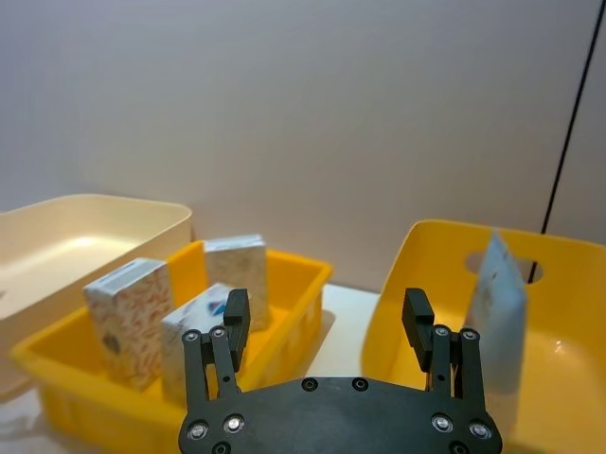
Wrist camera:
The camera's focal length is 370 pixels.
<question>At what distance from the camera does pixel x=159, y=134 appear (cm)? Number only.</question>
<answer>53.9</answer>
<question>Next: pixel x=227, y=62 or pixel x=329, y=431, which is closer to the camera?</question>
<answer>pixel x=329, y=431</answer>
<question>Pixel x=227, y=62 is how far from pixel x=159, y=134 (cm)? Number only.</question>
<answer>15.4</answer>
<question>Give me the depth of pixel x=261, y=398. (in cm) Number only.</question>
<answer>11.7</answer>
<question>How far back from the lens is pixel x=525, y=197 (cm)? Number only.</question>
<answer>40.3</answer>
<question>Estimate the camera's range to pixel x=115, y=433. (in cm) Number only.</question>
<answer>25.0</answer>
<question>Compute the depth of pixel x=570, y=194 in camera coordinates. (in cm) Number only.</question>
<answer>38.8</answer>
